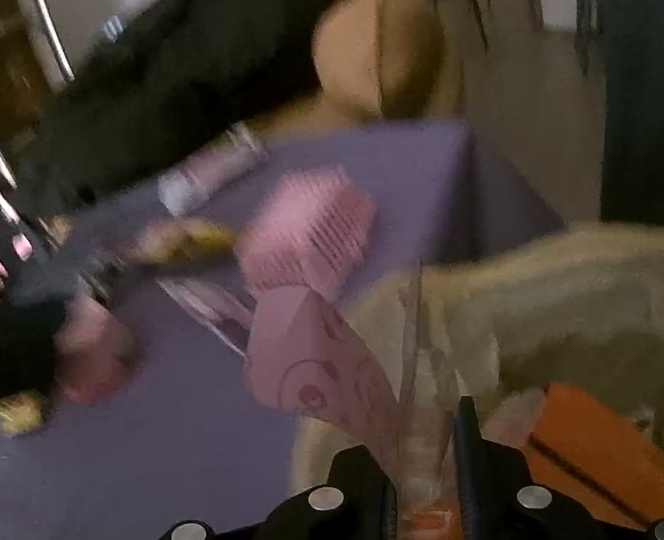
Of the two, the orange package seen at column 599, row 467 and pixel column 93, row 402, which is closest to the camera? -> the orange package seen at column 599, row 467
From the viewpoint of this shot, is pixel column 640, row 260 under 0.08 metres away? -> no
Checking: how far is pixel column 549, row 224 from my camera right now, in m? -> about 0.395 metres
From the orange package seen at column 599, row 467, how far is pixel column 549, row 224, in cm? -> about 32.3 centimetres
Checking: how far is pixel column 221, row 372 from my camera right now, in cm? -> about 23.1 centimetres
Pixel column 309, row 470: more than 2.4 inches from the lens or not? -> yes
